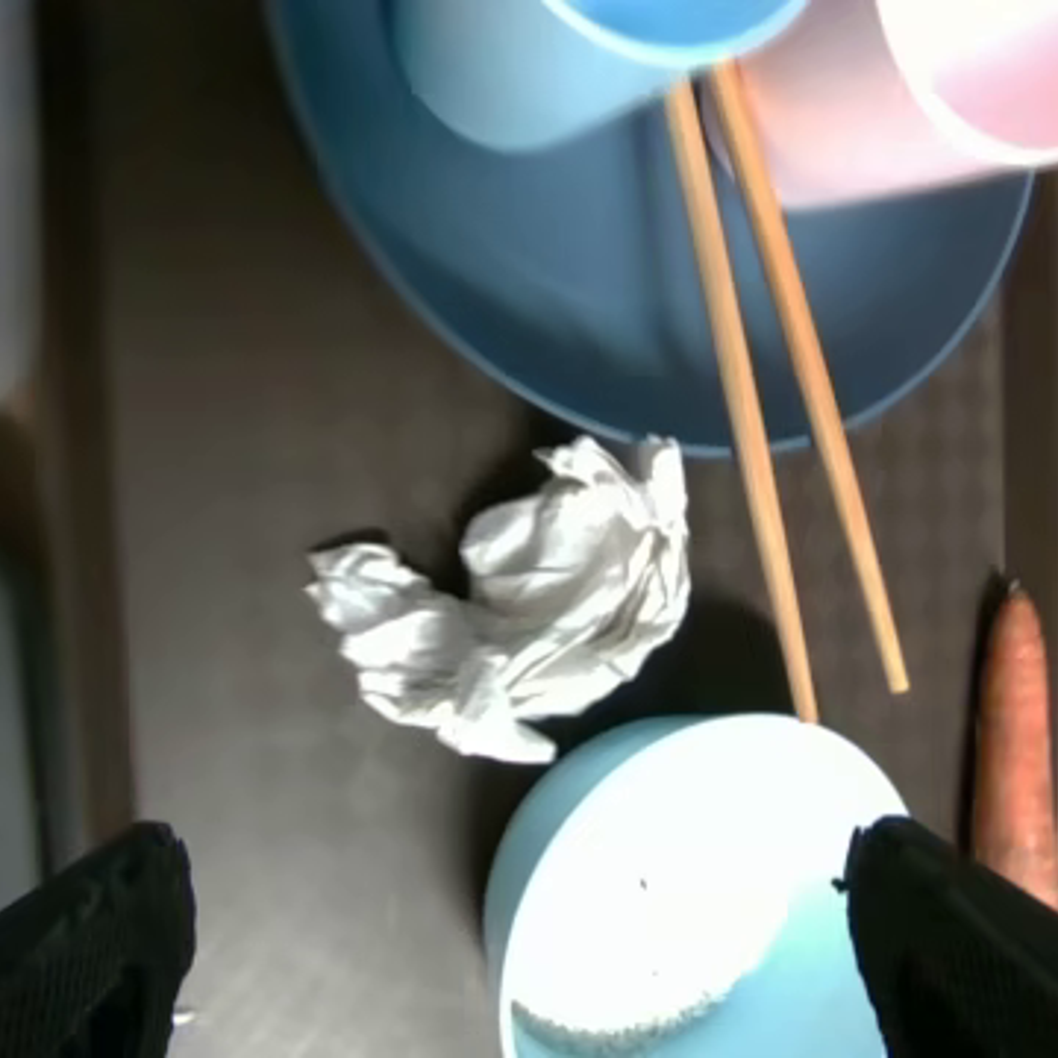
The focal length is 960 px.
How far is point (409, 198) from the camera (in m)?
0.234
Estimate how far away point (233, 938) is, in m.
0.232
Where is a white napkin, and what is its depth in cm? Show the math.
Location: (477, 665)
Edge pixels: (359, 690), (686, 543)
Apparent span = sqrt((686 - 359)**2 + (690 - 543)**2) = 359 px
Real span ~ 8.4 cm
Distance = focal length * real span / apparent span = 960 * 8.4 / 359 = 22.5 cm
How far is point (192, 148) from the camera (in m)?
0.220
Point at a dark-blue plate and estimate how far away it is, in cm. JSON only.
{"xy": [527, 245], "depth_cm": 24.8}
